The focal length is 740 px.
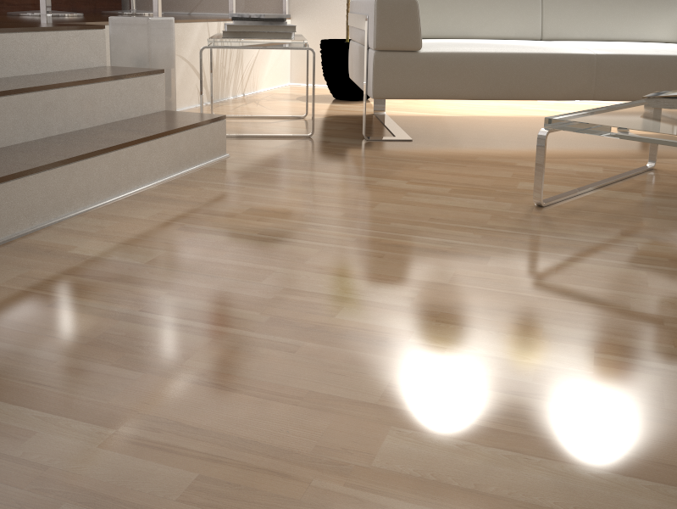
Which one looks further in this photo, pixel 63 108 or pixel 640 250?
pixel 63 108

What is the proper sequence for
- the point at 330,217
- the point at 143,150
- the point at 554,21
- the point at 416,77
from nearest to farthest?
the point at 330,217 < the point at 143,150 < the point at 416,77 < the point at 554,21

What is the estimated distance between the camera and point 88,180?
1947 millimetres

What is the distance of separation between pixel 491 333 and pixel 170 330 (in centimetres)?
55

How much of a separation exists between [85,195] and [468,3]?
83.2 inches

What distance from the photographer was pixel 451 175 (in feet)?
7.98

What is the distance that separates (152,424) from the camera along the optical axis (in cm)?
102

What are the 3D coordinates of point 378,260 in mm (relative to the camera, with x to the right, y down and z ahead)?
(87, 10, 1640)

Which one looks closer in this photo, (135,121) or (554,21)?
(135,121)

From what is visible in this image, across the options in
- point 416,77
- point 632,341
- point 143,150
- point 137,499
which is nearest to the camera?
point 137,499

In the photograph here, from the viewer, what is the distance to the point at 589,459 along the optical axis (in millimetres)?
967

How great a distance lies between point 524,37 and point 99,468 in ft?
9.77

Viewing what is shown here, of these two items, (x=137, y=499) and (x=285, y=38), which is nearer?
(x=137, y=499)

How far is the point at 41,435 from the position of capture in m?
0.99

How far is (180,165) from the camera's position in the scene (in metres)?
2.36

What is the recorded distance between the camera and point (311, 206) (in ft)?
6.68

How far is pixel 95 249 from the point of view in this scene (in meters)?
1.67

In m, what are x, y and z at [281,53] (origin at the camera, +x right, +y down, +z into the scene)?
(-0.37, -1.31, 4.73)

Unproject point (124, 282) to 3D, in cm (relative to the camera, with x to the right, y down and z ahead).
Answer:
(-42, 5, 148)

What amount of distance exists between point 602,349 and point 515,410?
0.27 metres

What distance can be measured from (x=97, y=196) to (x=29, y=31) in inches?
28.8

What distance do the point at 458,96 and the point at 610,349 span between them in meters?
1.75

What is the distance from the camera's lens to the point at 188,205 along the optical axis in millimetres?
2019
